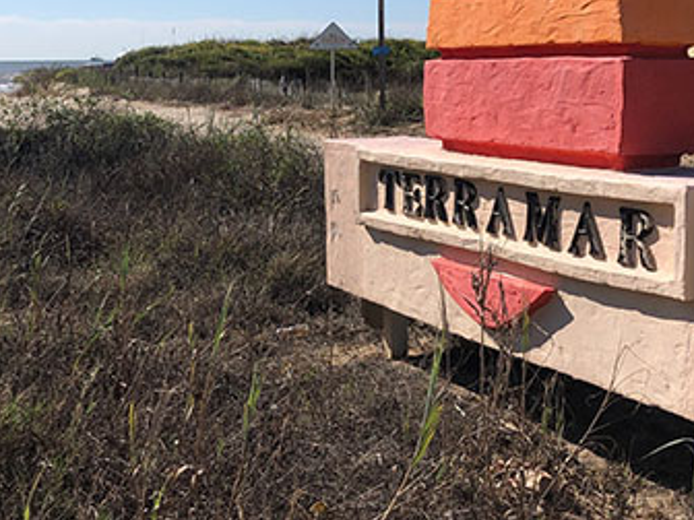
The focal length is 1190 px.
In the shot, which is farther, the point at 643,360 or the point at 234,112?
the point at 234,112

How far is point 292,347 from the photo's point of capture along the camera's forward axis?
6953 mm

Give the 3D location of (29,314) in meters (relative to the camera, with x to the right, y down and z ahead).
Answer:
(-1.42, 0.24, 5.30)

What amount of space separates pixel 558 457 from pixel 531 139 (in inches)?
74.9

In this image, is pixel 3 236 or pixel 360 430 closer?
pixel 360 430

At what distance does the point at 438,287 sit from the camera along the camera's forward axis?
244 inches

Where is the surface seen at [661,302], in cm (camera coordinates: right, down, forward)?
(120, 16, 462)

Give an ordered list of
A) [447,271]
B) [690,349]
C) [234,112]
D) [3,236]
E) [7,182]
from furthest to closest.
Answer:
[234,112], [7,182], [3,236], [447,271], [690,349]

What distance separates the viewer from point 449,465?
13.7ft

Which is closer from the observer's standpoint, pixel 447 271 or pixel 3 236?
pixel 447 271

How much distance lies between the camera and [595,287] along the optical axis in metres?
4.95

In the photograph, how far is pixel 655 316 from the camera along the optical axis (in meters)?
4.65

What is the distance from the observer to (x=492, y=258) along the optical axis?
542 cm

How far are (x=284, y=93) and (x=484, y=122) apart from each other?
22641mm

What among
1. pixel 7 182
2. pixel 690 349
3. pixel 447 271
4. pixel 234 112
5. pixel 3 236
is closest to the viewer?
pixel 690 349

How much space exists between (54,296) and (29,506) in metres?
2.48

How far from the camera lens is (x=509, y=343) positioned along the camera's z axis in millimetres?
4641

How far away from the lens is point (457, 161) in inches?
230

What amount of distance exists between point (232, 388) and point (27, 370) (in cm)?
88

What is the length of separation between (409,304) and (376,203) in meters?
0.66

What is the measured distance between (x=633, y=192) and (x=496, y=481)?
4.19 ft

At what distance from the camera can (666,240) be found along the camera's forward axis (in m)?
4.54

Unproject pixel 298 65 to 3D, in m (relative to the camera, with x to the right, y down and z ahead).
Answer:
(-1.60, -6.39, 38.69)
